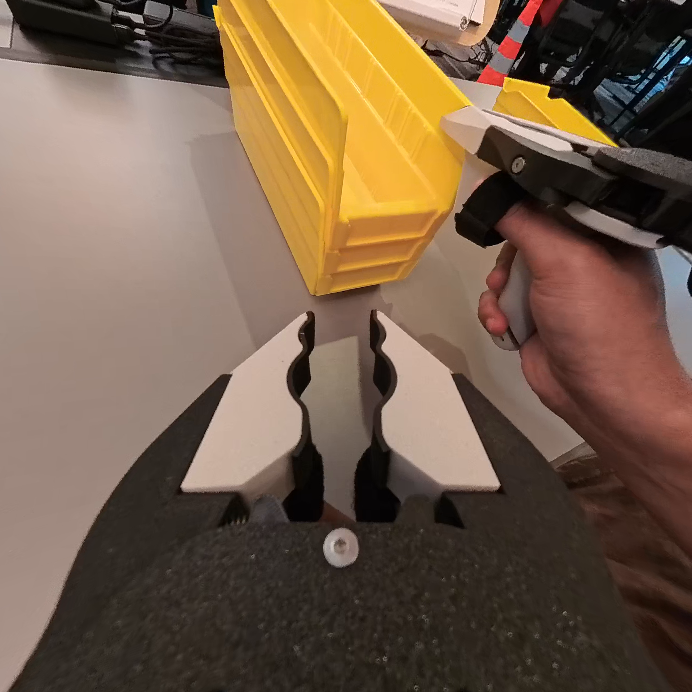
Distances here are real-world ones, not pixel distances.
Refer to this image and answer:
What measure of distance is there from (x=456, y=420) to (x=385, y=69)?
290mm

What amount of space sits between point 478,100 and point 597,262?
0.752 metres

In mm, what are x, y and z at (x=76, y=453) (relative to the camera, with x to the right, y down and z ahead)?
(-161, 64, 174)

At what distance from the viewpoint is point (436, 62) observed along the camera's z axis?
2.677 metres

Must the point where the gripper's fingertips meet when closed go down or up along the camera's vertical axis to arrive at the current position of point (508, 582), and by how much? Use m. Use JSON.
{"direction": "down", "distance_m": 0.052}

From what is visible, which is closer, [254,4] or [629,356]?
[629,356]

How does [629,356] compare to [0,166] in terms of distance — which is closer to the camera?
[629,356]

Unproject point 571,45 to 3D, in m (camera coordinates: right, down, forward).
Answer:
(1.655, -2.211, 2.135)

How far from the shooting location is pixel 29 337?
0.196 m

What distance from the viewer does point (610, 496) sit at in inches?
9.86

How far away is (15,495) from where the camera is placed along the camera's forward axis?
0.158 metres

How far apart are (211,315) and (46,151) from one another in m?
0.233

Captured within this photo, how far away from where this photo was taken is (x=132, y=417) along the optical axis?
0.190 m

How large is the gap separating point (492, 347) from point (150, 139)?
1.414 ft

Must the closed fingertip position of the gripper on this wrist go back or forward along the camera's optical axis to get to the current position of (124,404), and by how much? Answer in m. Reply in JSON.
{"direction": "forward", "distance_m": 0.040}

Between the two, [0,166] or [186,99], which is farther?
[186,99]

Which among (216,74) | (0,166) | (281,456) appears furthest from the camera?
(216,74)

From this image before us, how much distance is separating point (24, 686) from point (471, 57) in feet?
14.568

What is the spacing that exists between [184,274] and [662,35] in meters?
4.187

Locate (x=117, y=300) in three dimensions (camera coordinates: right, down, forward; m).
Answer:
(-0.176, -0.035, 0.224)

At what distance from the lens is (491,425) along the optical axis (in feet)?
0.254

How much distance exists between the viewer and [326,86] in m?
0.144

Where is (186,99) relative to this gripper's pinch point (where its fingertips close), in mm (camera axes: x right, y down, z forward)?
(-202, -298, 215)

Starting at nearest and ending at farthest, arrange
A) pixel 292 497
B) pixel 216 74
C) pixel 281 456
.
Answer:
pixel 281 456 → pixel 292 497 → pixel 216 74

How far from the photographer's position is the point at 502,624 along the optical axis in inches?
1.64

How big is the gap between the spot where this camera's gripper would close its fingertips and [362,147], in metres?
0.214

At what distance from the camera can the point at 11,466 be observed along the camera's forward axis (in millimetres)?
163
